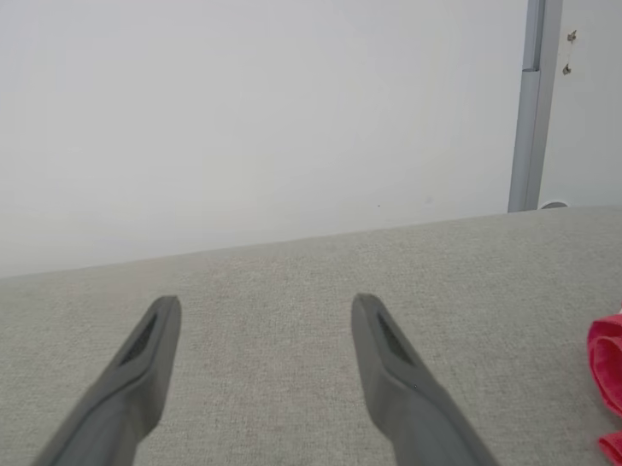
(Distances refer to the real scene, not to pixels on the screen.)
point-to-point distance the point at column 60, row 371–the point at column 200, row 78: 371 mm
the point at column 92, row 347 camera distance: 287 mm
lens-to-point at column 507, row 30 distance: 509 mm
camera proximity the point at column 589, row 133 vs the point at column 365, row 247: The point at column 365, row 247
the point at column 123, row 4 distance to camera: 458 mm
